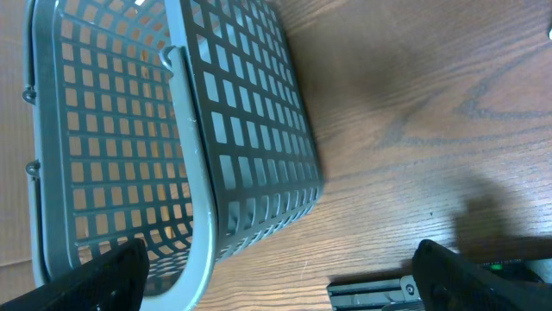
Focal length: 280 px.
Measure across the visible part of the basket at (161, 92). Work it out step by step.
Physical size ≈ 31.3 cm
Edge pixels: (36, 154), (316, 154)
Size in pixels = 316 − 36 = 280 px
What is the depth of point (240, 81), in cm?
26.1
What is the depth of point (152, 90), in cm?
43.0
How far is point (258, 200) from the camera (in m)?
0.218
